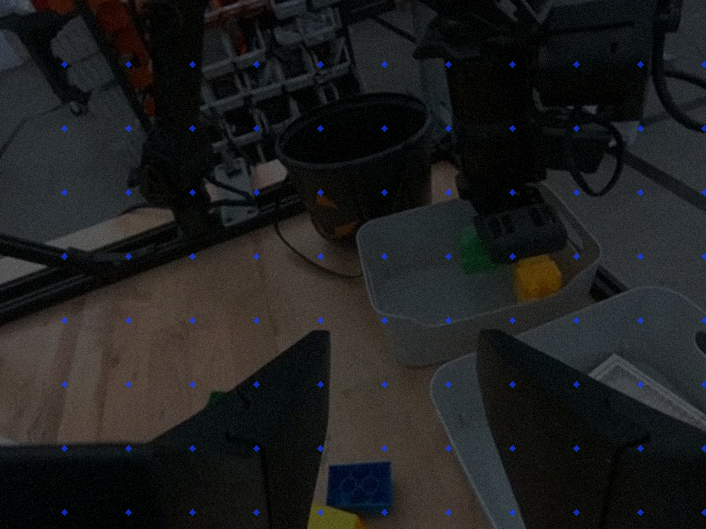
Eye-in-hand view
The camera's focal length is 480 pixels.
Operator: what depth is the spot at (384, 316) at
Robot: 39.8 centimetres
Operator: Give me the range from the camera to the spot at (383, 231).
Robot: 49.4 centimetres
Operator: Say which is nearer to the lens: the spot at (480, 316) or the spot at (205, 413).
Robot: The spot at (205, 413)
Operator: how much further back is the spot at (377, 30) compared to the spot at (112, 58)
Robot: 177.2 centimetres
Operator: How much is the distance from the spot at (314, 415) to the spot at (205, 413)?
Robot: 2.3 centimetres
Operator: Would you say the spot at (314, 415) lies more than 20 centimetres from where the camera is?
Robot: No
